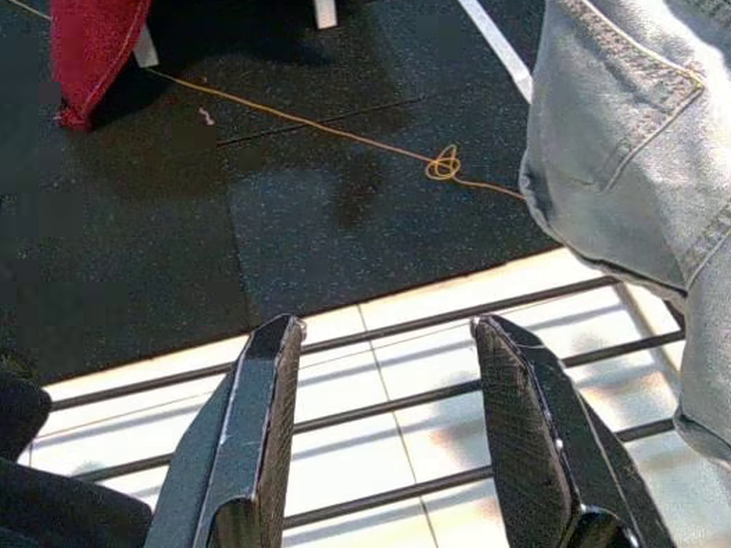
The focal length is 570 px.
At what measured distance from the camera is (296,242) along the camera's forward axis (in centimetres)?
103.3

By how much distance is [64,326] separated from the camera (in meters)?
0.951

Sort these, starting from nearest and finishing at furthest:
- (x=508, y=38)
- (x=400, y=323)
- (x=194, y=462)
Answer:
(x=194, y=462) < (x=400, y=323) < (x=508, y=38)

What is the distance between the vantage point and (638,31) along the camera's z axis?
0.937 ft

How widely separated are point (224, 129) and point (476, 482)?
86.9cm

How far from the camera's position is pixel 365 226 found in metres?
1.047

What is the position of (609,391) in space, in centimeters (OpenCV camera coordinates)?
(36.5, 17.6, 85.7)

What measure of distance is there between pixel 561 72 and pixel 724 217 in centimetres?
11.9

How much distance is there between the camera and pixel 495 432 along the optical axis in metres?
0.103

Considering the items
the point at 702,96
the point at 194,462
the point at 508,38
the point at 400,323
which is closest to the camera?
the point at 194,462

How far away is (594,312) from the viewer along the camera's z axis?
0.940 m

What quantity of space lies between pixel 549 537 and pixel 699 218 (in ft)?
0.911

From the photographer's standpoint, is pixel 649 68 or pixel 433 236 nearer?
pixel 649 68

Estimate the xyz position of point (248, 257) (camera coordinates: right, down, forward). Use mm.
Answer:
(-211, -30, 1018)

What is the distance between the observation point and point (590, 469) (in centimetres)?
7.3

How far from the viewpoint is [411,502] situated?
2.560ft

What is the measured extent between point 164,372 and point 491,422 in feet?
2.915

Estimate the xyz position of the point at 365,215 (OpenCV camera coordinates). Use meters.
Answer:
(0.000, -0.110, 1.062)

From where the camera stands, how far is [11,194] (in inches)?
44.38

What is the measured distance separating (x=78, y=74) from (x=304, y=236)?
590 mm

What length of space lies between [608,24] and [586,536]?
0.972ft

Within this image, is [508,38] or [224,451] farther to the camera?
[508,38]
